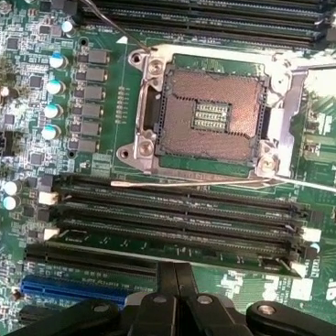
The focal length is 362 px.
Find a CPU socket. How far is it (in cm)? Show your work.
Location: (208, 117)
Edges: (161, 109), (262, 122)
Apparent size = sqrt((262 - 161)**2 + (122 - 109)**2) = 102 px
True size ~ 5.8 cm
Distance = focal length * true size / apparent size = 362 * 5.8 / 102 = 20.6 cm
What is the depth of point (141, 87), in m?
0.205
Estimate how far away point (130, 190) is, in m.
0.213
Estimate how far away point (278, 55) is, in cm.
20.0
